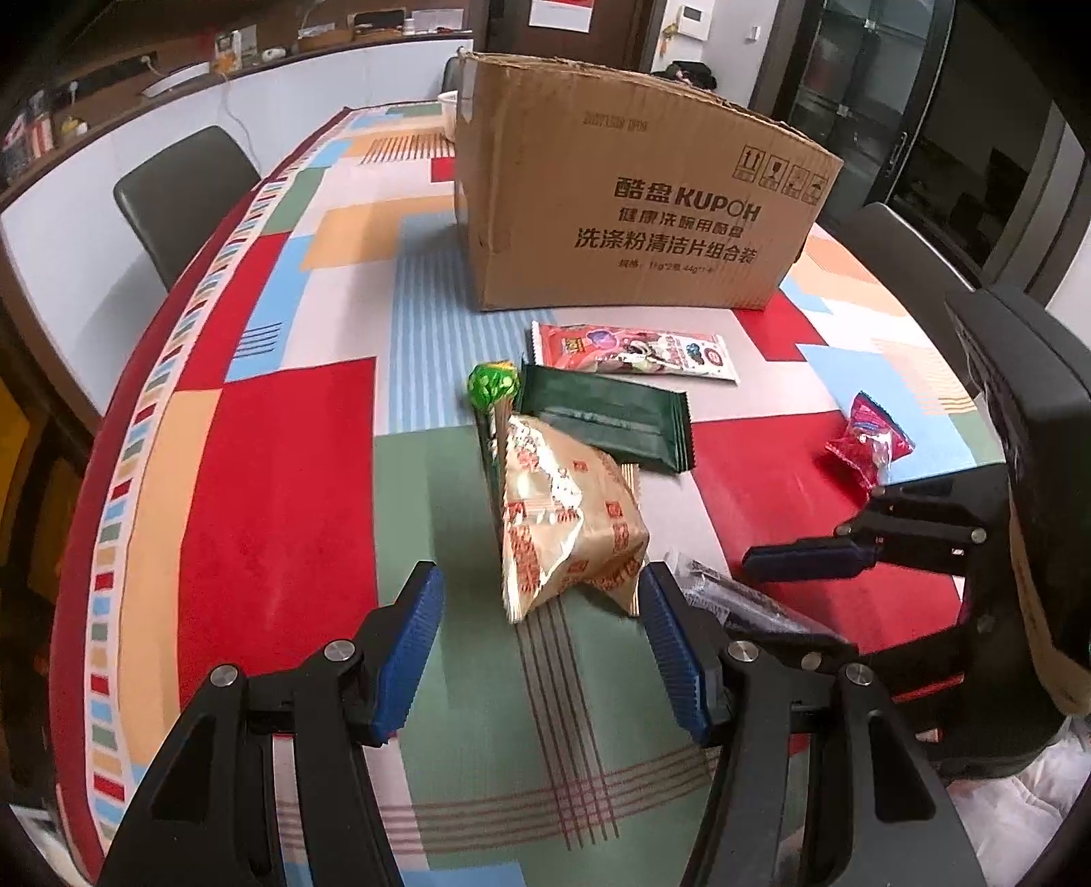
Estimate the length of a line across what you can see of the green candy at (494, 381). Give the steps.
Real span ≈ 2.4 cm
Endpoints: (469, 393), (517, 371)
Apparent span = sqrt((517 - 469)^2 + (393 - 371)^2) = 53 px
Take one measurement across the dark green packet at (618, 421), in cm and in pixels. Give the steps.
Real span ≈ 8.8 cm
Endpoints: (518, 399), (691, 437)
Apparent span = sqrt((691 - 518)^2 + (437 - 399)^2) = 177 px
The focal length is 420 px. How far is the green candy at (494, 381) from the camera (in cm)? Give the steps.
Depth = focal length * real span / apparent span = 420 * 2.4 / 53 = 19.0 cm
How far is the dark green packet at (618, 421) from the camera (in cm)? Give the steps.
Depth = focal length * real span / apparent span = 420 * 8.8 / 177 = 20.9 cm
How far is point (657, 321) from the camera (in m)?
0.260
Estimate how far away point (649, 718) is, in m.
0.134
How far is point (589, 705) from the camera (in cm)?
13.5
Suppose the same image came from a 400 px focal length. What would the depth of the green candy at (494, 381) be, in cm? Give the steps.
Depth = focal length * real span / apparent span = 400 * 2.4 / 53 = 18.1 cm
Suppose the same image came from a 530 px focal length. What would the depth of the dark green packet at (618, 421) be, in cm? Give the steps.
Depth = focal length * real span / apparent span = 530 * 8.8 / 177 = 26.4 cm
